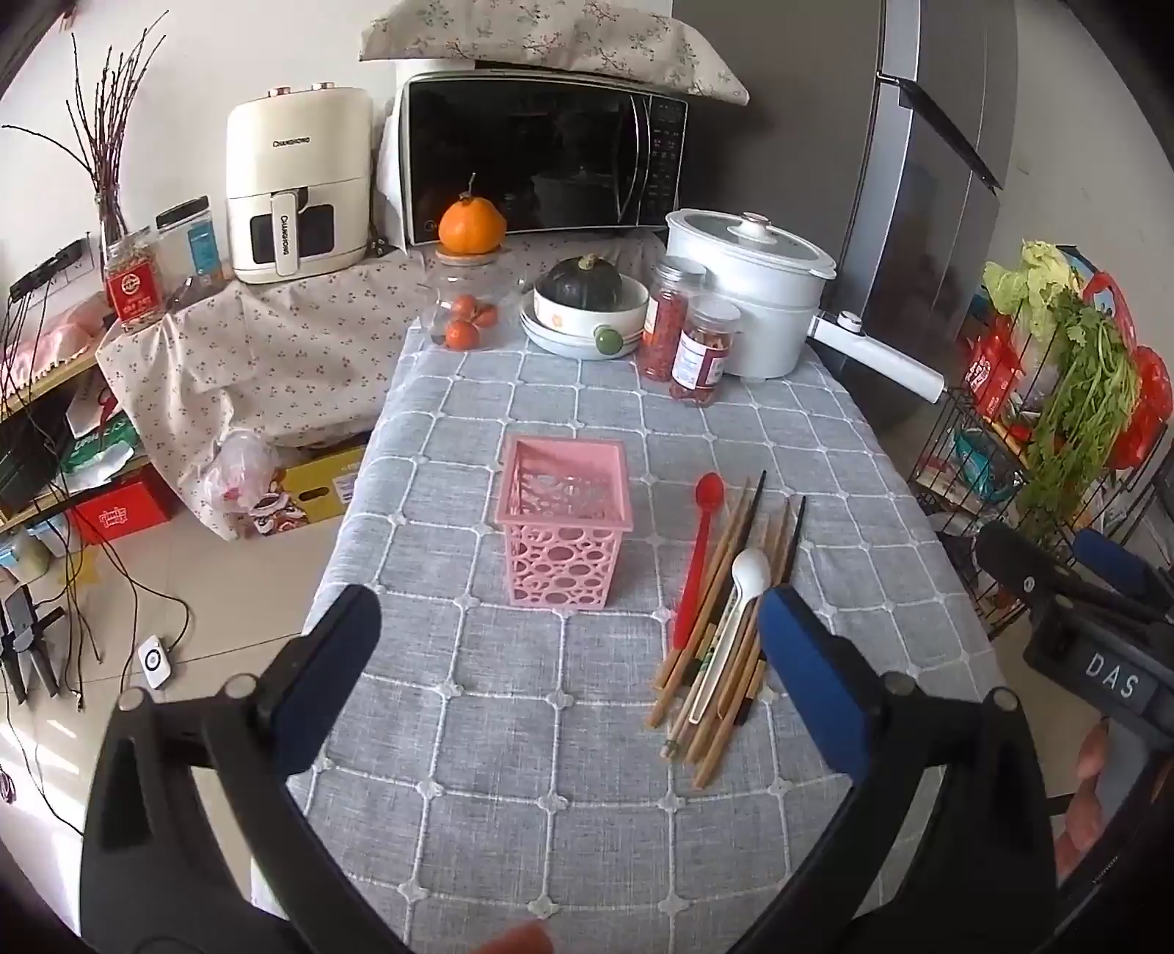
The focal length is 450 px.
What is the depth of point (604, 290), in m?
0.530
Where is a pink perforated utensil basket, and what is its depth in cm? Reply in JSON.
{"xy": [564, 551], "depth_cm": 26.9}
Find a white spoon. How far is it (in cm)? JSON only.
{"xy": [752, 568], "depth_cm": 32.1}
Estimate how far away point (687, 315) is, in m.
0.455
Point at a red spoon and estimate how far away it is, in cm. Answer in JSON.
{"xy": [711, 492], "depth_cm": 40.2}
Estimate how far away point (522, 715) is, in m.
0.250
